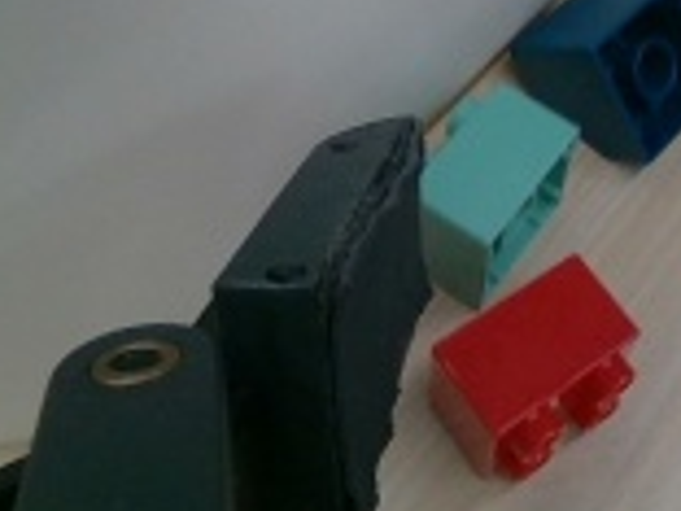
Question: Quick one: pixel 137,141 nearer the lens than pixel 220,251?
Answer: yes

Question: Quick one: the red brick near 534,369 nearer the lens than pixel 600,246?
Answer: yes

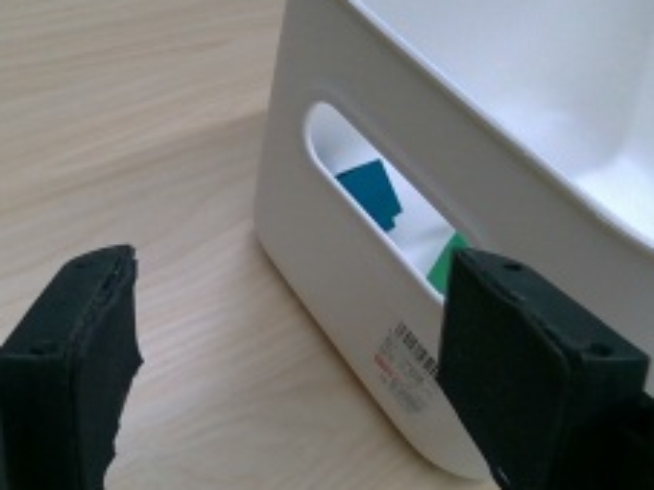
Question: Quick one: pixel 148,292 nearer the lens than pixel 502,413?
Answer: no

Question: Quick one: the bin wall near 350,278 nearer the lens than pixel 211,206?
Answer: yes

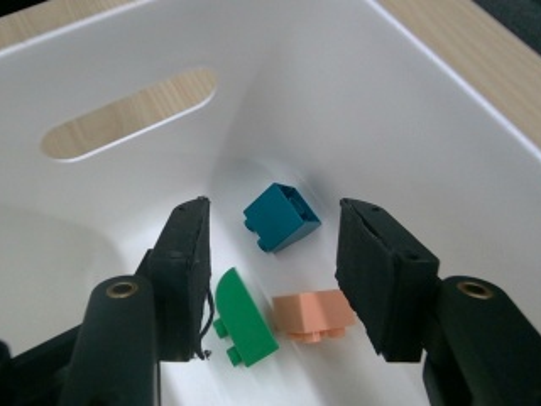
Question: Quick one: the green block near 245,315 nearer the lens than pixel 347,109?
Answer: no

